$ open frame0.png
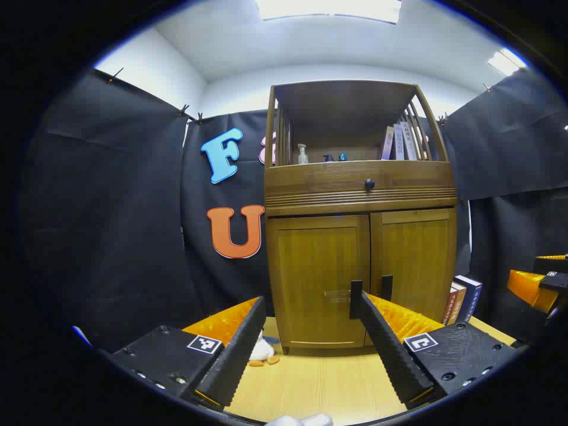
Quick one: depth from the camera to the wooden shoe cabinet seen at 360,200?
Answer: Approximately 432 mm.
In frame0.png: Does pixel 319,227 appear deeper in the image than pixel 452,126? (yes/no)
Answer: no
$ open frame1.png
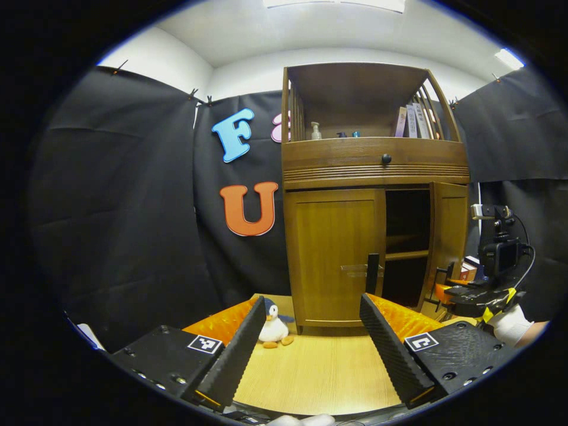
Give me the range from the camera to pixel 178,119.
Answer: Pixel 178,119 sits about 804 mm away.
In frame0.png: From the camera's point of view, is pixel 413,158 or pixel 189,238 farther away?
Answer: pixel 189,238
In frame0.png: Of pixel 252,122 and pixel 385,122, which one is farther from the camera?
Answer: Pixel 252,122, by depth.
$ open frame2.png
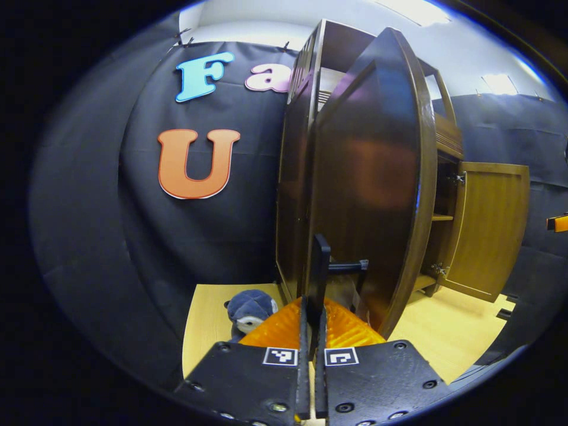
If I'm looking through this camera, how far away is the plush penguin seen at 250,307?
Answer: 275 mm, roughly.
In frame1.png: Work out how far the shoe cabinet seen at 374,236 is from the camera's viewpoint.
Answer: The camera is 445 mm from the shoe cabinet seen at 374,236.
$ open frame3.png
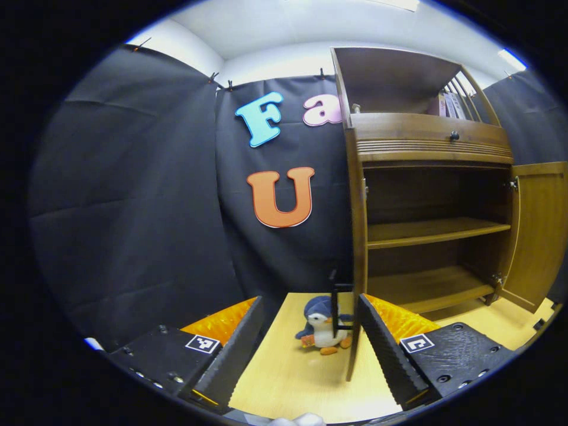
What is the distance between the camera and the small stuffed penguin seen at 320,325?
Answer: That's 399 mm.
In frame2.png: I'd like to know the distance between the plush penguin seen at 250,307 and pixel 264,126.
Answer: About 690 mm apart.
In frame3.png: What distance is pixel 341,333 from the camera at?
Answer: 415 mm.
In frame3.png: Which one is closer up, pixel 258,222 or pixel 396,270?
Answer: Pixel 396,270, it seems.
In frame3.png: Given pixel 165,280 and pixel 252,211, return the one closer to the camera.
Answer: Pretty sure it's pixel 165,280.
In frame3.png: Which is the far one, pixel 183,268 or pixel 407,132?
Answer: Probably pixel 183,268.
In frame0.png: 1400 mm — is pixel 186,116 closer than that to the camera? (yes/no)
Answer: yes
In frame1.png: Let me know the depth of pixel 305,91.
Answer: Maybe 653 mm.
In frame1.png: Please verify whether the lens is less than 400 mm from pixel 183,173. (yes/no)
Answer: no
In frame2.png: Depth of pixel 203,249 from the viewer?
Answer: Approximately 671 mm.
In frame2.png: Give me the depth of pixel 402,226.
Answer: It's about 108 mm away.
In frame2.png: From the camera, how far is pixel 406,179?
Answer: Its depth is about 105 mm.
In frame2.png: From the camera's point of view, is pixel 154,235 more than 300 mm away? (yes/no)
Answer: yes
